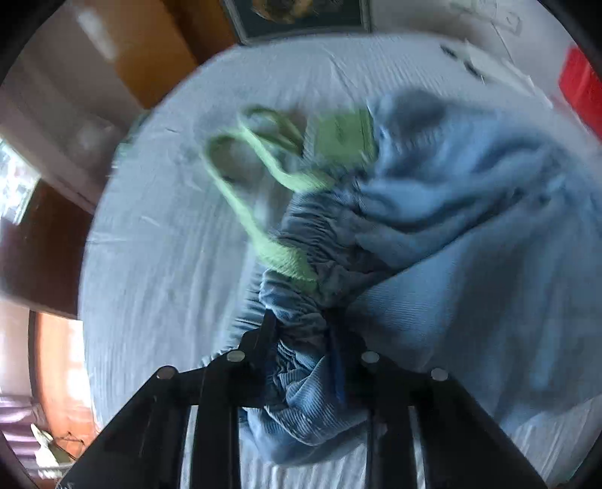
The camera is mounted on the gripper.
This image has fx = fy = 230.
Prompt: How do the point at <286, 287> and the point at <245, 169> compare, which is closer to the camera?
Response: point at <286, 287>

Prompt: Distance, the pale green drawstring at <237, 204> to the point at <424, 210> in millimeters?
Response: 138

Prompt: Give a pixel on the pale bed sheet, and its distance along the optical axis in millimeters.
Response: <161, 233>, 203 mm

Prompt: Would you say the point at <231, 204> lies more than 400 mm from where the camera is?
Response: No.

